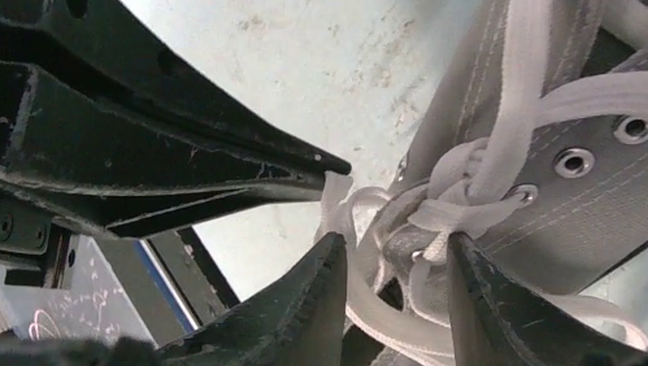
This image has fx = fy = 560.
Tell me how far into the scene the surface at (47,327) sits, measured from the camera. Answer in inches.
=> approximately 25.9 in
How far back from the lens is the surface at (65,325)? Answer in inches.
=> approximately 24.2 in
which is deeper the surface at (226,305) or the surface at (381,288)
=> the surface at (226,305)
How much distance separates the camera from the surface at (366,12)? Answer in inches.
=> approximately 8.8 in
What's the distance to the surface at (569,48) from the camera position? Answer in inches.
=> approximately 4.7 in
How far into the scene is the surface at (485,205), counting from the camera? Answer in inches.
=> approximately 5.3 in
